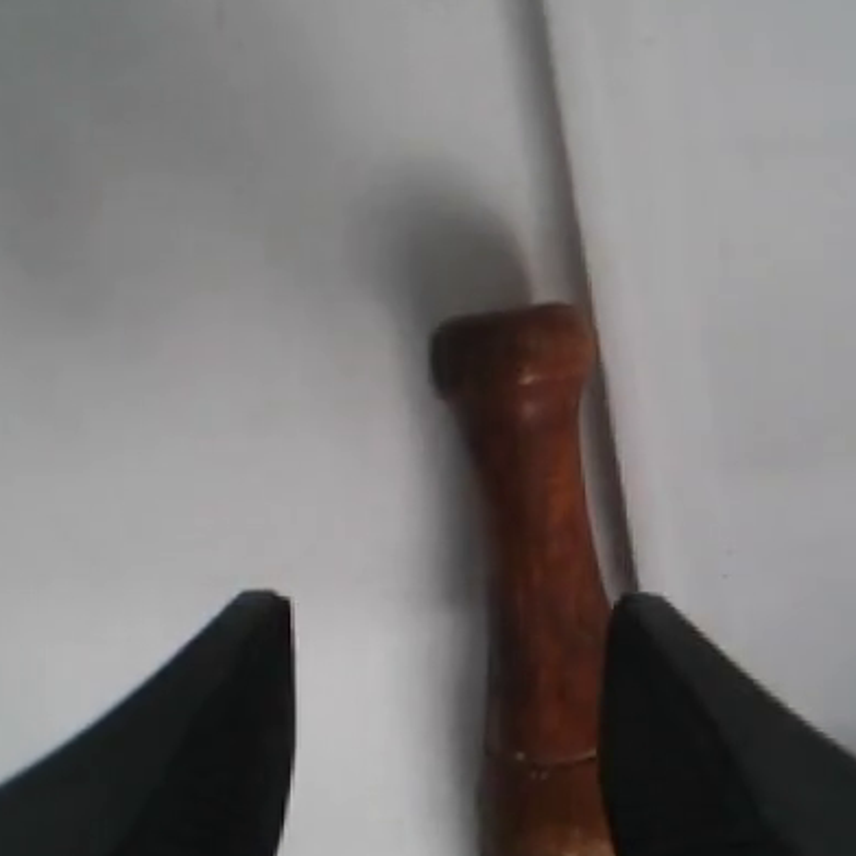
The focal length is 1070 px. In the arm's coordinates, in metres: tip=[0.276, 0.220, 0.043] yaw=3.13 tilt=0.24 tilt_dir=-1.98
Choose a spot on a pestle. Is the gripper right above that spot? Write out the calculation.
Pestle: at (531, 603)
Spot straight below the gripper: (408, 577)
Error right in the picture ≈ 0.017 m
Error up in the picture ≈ 0.001 m
Picture right, in the arm's axes = (cos(yaw), sin(yaw)) = (cos(3.13), sin(3.13)) = (-1.000, 0.012)
Picture up, in the arm's axes = (-sin(yaw), cos(yaw)) = (-0.012, -1.000)
Move = error right × picture right + error up × picture up = 0.017 × (-1.000, 0.012) + 0.001 × (-0.012, -1.000) = (-0.017, -0.001) m
Target = tip + move = (0.276, 0.220) + (-0.017, -0.001) = (0.259, 0.219) m
Length of the move = √((-0.017)² + (-0.001)²) = 0.017 m
Lined up (within 0.02 m)? 0.017 < 0.02, so yes
